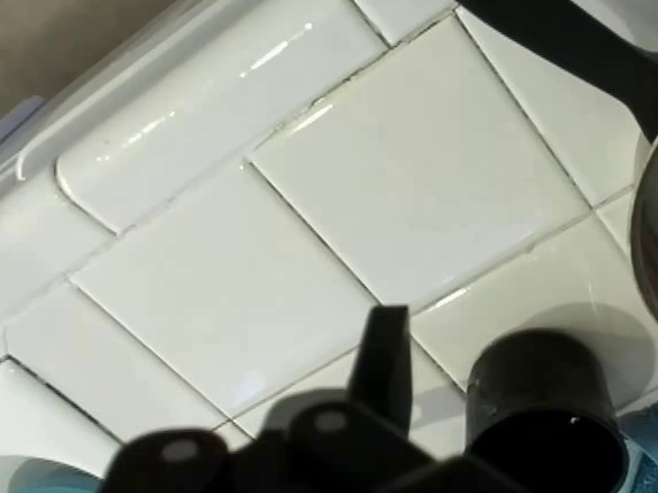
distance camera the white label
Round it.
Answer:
Not in view.
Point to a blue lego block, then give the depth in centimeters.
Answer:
No blue lego block visible.
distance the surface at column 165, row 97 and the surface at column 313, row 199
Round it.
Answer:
7cm.
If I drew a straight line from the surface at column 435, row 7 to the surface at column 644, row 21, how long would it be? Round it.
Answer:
8cm.
